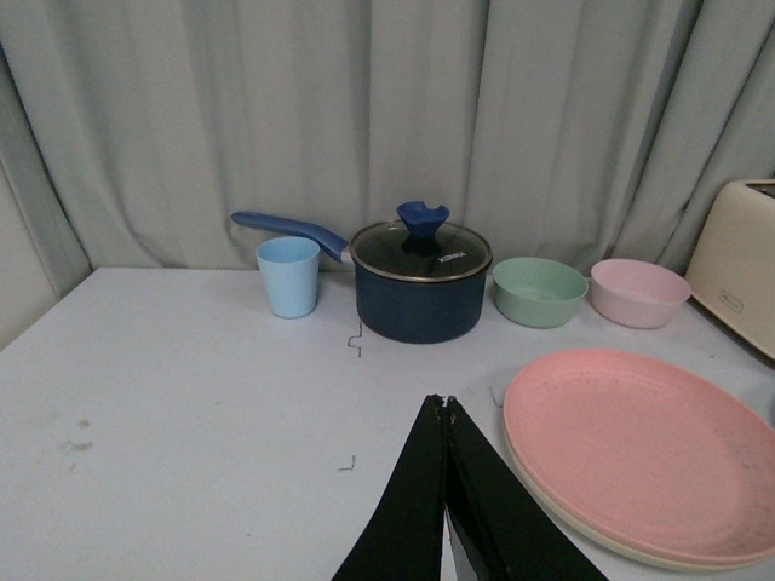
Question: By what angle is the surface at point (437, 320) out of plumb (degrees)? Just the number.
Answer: 6

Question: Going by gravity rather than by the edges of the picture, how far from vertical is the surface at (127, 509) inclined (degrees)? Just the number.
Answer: 90

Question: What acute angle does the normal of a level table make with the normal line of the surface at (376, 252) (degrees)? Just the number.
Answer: 2

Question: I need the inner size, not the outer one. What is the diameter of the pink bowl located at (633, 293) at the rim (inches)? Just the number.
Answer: 4.4

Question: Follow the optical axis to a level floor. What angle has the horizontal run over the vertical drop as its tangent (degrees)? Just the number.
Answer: 60

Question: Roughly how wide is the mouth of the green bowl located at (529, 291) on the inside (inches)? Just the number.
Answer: 4.4

